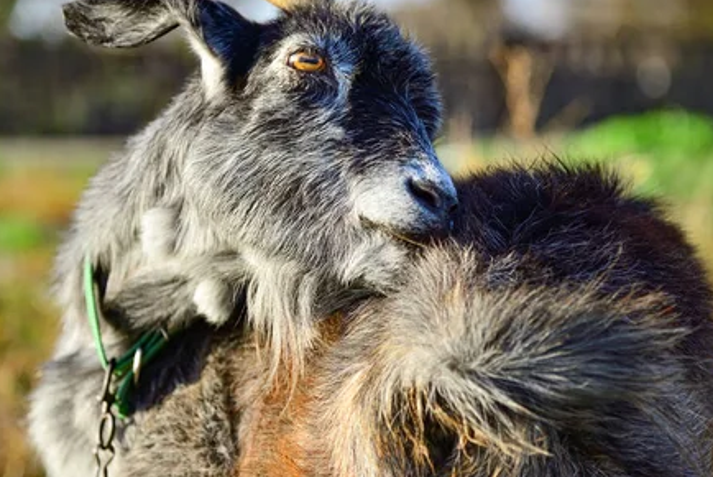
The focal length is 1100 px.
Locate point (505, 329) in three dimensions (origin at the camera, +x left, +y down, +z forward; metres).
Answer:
(-0.30, 0.18, 2.19)

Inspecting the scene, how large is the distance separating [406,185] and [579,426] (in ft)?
2.79

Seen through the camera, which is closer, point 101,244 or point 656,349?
point 656,349

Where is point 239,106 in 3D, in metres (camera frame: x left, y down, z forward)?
(0.34, -0.38, 3.18)

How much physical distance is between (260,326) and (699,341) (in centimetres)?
115

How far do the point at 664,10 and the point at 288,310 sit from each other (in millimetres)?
34607

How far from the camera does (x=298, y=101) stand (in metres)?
3.13

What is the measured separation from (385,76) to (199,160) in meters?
0.60

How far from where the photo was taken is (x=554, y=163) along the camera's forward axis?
3.25 meters

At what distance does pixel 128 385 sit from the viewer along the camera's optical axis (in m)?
3.18

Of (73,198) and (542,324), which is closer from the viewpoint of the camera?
(542,324)

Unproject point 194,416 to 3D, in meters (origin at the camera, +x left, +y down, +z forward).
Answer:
(0.45, 0.50, 3.08)

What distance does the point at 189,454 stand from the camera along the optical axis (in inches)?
120

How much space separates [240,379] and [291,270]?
1.21 feet

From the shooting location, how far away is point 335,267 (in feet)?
9.45

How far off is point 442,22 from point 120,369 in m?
21.1

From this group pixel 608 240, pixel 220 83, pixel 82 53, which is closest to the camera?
pixel 608 240

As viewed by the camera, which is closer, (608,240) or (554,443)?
(554,443)

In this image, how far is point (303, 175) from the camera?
303cm

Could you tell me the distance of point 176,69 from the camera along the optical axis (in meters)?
18.8

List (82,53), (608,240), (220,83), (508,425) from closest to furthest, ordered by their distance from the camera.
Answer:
(508,425)
(608,240)
(220,83)
(82,53)

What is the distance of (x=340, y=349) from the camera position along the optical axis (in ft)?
8.64

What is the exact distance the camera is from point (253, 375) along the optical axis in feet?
9.95
